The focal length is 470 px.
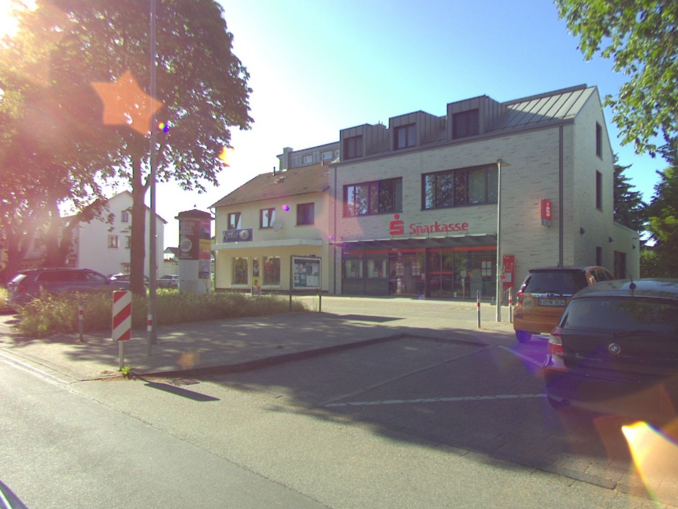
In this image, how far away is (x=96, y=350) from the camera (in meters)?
10.0

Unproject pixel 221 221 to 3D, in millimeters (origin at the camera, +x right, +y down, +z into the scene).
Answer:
(-8367, -2278, 34647)

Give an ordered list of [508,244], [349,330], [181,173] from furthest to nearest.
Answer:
[508,244], [181,173], [349,330]

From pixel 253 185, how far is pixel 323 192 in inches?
424

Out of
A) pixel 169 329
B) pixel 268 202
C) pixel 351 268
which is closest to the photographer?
pixel 169 329

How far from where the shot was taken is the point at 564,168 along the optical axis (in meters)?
19.0

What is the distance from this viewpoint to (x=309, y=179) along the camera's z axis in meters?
31.6

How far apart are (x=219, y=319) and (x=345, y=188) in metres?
14.1

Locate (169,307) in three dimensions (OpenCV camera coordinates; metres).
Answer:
(-5.06, 1.55, 14.51)

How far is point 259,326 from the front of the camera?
13875 millimetres

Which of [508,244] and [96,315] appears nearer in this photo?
[96,315]

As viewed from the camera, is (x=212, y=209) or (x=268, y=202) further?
(x=212, y=209)

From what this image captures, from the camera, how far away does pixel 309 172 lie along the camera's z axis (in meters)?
33.5

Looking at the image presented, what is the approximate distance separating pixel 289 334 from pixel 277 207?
1964 cm

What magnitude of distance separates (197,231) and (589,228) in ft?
57.1

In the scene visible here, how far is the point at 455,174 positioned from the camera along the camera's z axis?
22854mm

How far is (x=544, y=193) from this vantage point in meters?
19.5

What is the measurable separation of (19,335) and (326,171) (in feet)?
71.1

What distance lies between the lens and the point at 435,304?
20161 mm

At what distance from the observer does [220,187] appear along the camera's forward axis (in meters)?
17.3

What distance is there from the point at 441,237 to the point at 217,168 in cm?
1094

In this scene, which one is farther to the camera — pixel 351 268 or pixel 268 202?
pixel 268 202

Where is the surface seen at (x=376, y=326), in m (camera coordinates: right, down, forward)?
(1.08, 1.97, 13.19)
